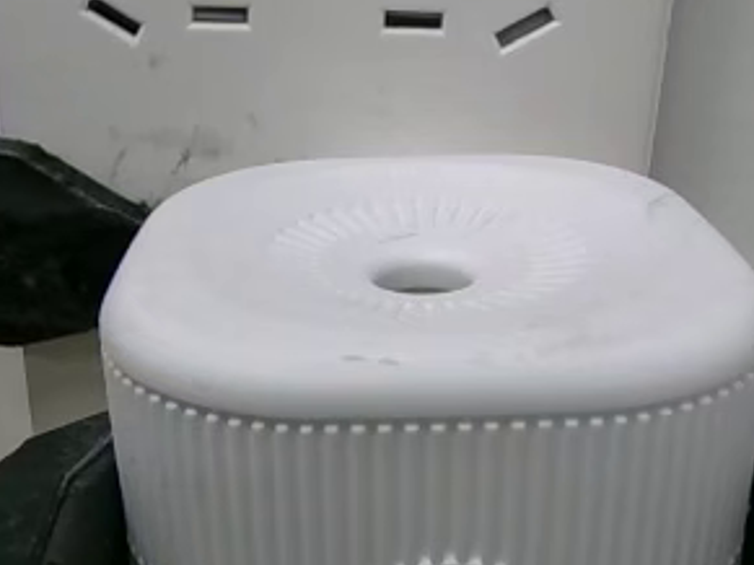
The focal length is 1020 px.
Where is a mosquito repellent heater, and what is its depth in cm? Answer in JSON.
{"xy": [439, 423], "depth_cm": 7.0}
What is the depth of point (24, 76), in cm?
12.0
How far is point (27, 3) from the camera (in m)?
0.117
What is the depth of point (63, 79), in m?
0.120
